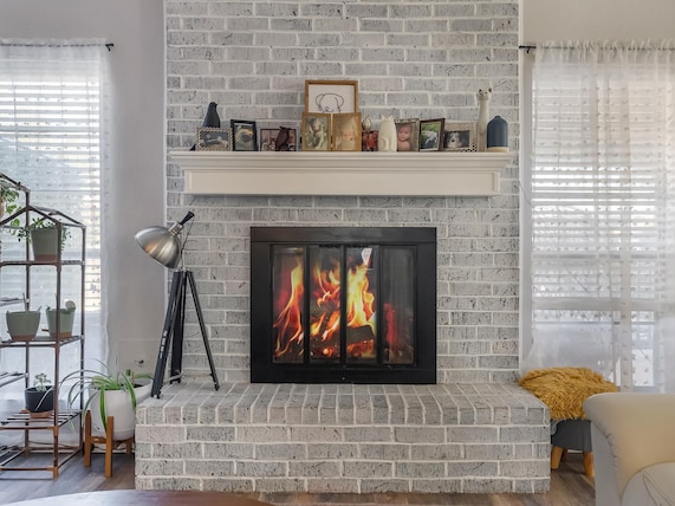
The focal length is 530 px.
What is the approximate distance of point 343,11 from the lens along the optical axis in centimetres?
278

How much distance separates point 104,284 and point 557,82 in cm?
273

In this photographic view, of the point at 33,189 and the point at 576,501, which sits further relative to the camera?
the point at 33,189

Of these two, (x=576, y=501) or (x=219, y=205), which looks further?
(x=219, y=205)

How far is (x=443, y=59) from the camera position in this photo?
2.79m

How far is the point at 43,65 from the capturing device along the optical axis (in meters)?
2.92

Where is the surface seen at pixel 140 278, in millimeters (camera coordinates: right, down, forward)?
(-1104, 142, 2977)

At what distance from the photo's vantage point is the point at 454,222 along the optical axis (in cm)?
281

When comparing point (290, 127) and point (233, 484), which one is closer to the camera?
point (233, 484)

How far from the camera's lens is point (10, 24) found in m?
2.96

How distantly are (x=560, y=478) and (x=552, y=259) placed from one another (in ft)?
3.66

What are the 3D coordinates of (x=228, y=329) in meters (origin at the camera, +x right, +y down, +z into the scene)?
(-0.58, 0.40, 2.82)

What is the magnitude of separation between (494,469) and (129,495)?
1667mm

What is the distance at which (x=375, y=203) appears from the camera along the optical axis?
9.20ft

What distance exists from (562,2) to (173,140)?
2262 mm

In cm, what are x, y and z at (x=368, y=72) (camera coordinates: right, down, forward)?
(16, -95, 280)

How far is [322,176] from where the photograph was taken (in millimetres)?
2673

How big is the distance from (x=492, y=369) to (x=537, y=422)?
435mm

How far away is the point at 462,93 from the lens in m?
2.79

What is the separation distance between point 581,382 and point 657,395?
88 centimetres

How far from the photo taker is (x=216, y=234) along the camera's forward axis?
2.82 m
